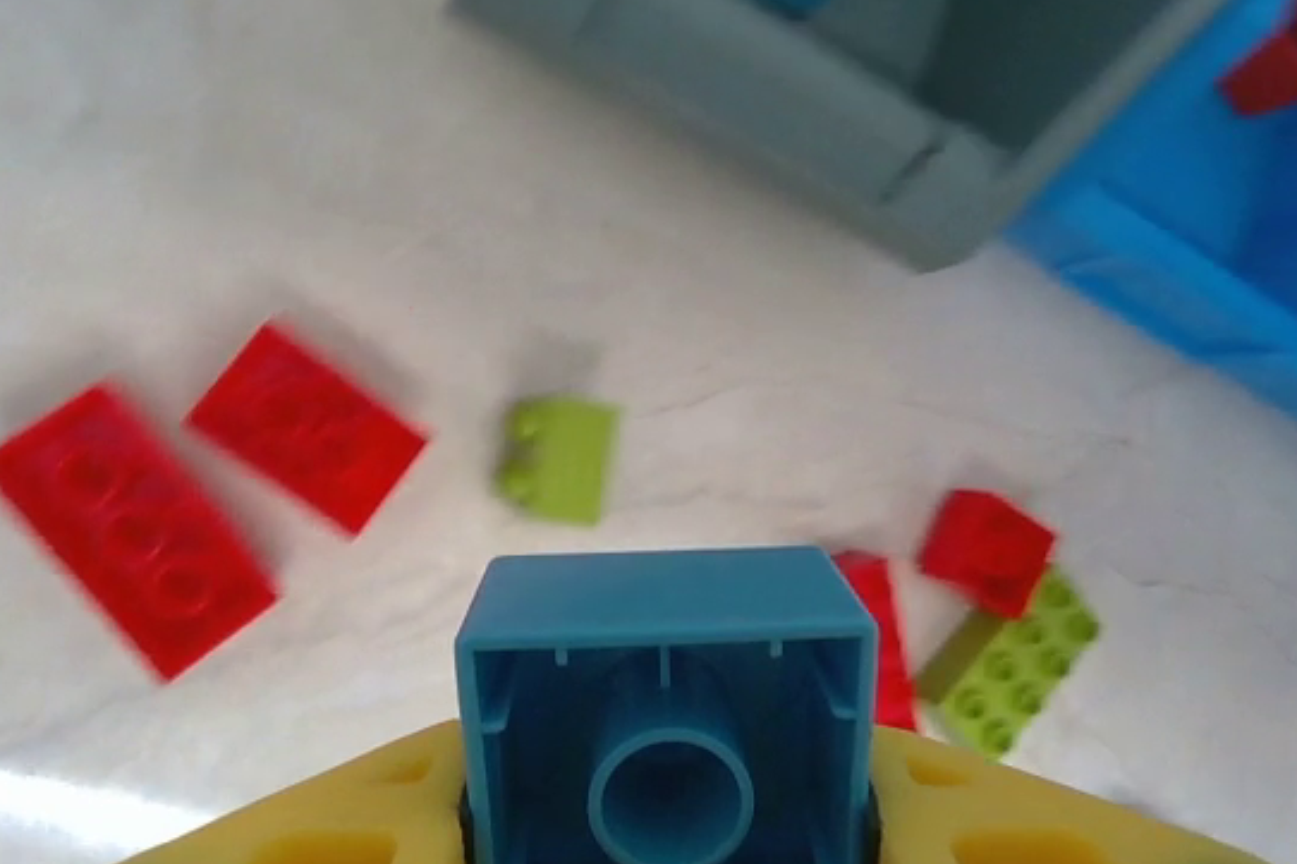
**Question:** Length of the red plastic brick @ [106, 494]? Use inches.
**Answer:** 2.5 inches.

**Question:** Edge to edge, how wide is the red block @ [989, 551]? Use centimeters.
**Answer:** 3.8 centimeters.

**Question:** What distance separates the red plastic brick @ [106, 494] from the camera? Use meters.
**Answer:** 0.208 meters.

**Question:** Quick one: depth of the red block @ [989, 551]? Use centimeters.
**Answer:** 29.6 centimeters.

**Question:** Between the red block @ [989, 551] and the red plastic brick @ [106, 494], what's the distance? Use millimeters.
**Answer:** 245 millimeters.

